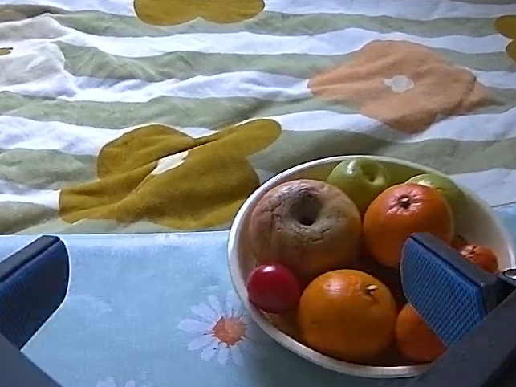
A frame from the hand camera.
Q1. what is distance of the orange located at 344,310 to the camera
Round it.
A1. 12 inches

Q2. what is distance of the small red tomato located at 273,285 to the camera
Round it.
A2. 13 inches

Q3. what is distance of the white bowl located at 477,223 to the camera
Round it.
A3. 16 inches

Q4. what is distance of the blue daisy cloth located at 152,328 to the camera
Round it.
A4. 15 inches

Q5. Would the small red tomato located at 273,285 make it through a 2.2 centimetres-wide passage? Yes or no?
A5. no

